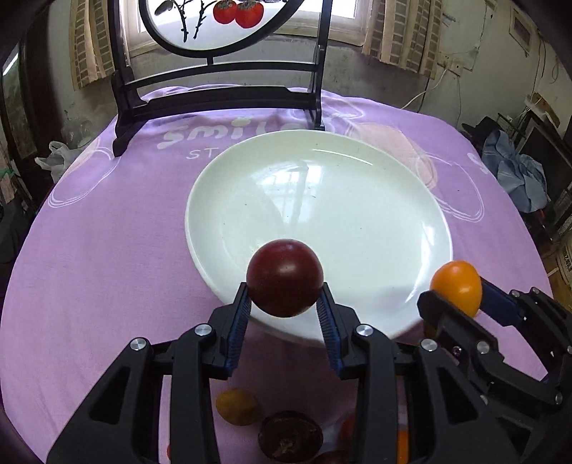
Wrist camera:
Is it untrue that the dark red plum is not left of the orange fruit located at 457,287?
yes
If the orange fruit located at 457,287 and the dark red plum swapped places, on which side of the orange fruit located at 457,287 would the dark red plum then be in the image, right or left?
right
